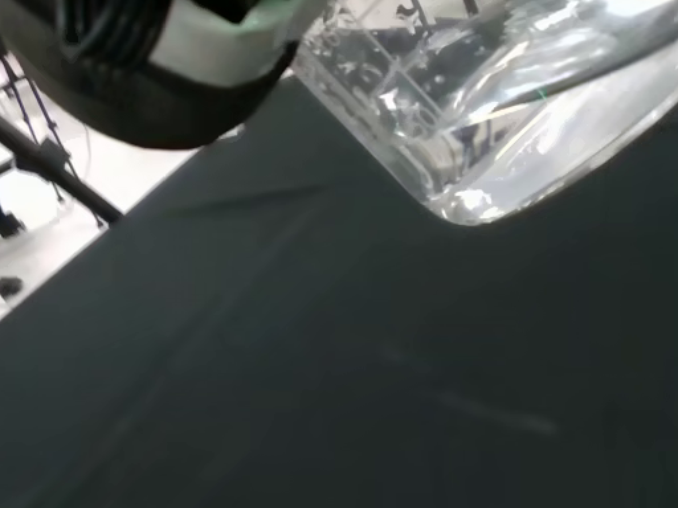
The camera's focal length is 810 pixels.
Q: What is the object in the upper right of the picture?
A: It is a transparent container with dark markings on its side.
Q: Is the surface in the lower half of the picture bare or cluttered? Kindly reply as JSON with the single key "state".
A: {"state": "bare"}
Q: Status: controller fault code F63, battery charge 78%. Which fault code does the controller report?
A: The controller reports fault code F63.
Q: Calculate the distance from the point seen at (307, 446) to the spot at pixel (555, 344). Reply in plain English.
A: Straight line: 12.4 centimetres.
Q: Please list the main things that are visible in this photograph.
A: A clear container with markings, part of a black gripper, a dark surface and some dark rods or cords against a bright background are visible.
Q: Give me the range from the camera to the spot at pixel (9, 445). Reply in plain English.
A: The depth is 49.1 centimetres.
